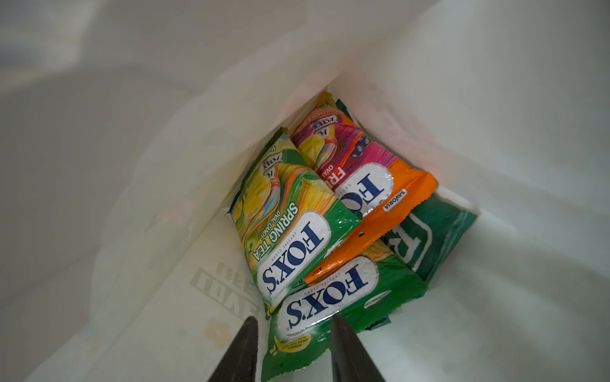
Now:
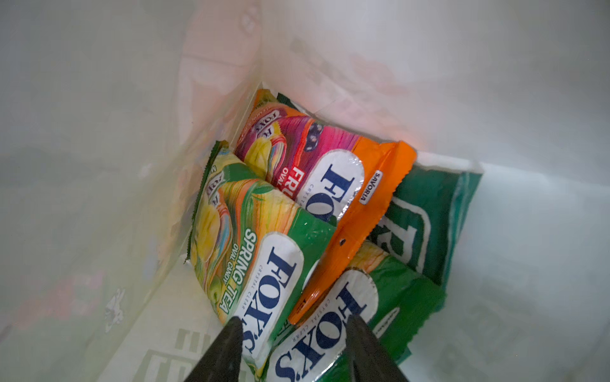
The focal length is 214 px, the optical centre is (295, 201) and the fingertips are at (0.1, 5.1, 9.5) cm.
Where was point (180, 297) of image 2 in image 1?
[221, 239]
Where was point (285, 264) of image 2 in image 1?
[315, 237]
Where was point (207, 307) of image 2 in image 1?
[240, 252]
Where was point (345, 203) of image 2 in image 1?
[371, 206]
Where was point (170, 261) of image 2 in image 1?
[217, 210]
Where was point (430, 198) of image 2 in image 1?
[437, 221]
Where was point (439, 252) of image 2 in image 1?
[431, 260]
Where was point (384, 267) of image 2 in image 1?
[388, 261]
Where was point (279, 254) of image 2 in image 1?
[312, 228]
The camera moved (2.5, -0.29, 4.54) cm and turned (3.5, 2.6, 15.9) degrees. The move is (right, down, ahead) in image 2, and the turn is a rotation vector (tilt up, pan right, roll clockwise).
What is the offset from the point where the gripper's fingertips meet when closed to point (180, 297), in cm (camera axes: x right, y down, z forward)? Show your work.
In image 1: (221, 239)
Lens distortion: small
With the camera's turn undone = (221, 239) rotated by (-3.5, -2.6, -15.9) degrees = (224, 274)
Parallax in x = 224 - 180 = 44 px
Pixels from centre = 224 - 295 = -71 px
Depth = (focal length * move right - pixels from centre * move ahead) / parallax = (214 * 2.5 - (-71) * 4.54) / 44 = (535 - (-322.34)) / 44 = 857.34 / 44 = 19.5 cm
Right of the camera ~ -10.5 cm
Down from the camera ~ 8.1 cm
Offset = (right, down, depth) - fingertips = (-10.5, 8.1, 19.5) - (0.1, 5.1, 9.5) = (-10.6, 3.0, 10.0) cm
If I closed now, would that point be between the fingertips? no
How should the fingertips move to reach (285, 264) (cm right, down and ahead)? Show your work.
In image 1: (315, 237)
Lens distortion: small
With the camera's turn undone = (315, 237) rotated by (-3.5, -2.6, -15.9) degrees = (316, 245)
Parallax in x = 316 - 285 = 31 px
Pixels from centre = 316 - 295 = 21 px
Depth = (focal length * move right - pixels from centre * move ahead) / parallax = (214 * 2.5 - 21 * 4.54) / 31 = (535 - 95.34) / 31 = 439.66 / 31 = 14.2 cm
Right of the camera ~ -0.7 cm
Down from the camera ~ 3.9 cm
Offset = (right, down, depth) - fingertips = (-0.7, 3.9, 14.2) - (0.1, 5.1, 9.5) = (-0.8, -1.2, 4.7) cm
If I closed now, would that point be between the fingertips? no
